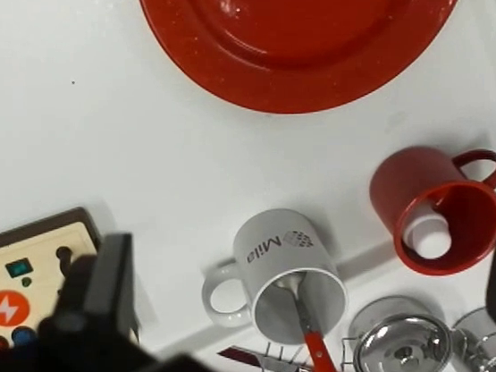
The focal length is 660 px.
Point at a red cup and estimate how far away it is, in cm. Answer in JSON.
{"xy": [420, 174], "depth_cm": 54.5}
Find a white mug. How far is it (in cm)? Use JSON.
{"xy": [277, 244], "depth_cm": 56.0}
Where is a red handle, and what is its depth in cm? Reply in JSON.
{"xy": [480, 155], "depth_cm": 57.3}
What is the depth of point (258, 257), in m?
0.561
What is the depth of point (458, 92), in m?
0.578
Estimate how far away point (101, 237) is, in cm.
61.4
